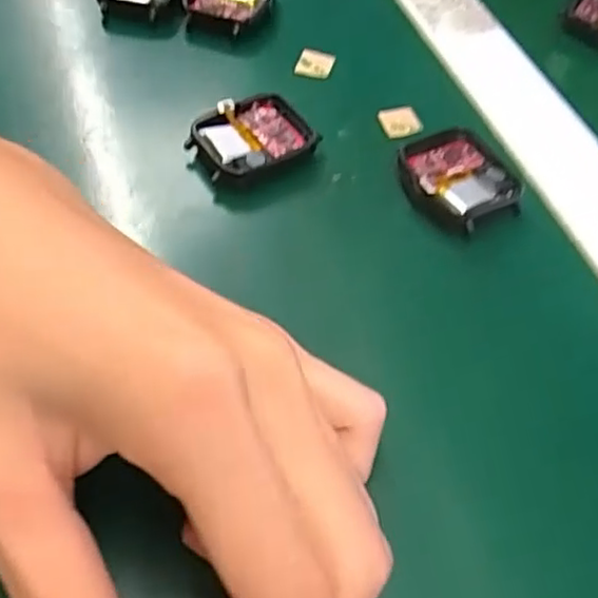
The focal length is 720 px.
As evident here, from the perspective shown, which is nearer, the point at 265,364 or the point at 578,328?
the point at 265,364

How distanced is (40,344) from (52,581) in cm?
5.0

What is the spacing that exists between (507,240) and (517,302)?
0.025 metres

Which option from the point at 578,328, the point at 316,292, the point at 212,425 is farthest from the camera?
the point at 316,292

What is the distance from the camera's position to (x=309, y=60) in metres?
0.326

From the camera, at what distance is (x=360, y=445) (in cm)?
20.1

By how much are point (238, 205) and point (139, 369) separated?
14.3 cm

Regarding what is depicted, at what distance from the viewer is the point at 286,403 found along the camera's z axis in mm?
160

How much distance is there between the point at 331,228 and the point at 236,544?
16.2 cm

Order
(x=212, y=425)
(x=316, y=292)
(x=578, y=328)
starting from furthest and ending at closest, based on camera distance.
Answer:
(x=316, y=292), (x=578, y=328), (x=212, y=425)

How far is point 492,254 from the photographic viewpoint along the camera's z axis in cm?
27.1

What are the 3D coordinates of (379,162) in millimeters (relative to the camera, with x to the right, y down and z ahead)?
(33, -55, 292)

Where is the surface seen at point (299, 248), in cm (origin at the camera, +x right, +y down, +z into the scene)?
(0.0, -2.0, 28.5)

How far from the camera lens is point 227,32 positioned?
1.081ft

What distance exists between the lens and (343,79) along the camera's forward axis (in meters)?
0.328

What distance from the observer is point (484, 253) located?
0.893 ft

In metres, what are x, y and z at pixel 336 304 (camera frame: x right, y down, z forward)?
(0.015, 0.002, 0.281)

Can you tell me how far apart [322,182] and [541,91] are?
11.6cm

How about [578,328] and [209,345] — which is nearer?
[209,345]

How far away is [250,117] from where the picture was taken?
0.956 ft

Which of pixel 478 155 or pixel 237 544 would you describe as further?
pixel 478 155

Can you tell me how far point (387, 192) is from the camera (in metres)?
0.284

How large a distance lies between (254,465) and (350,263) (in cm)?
14.9
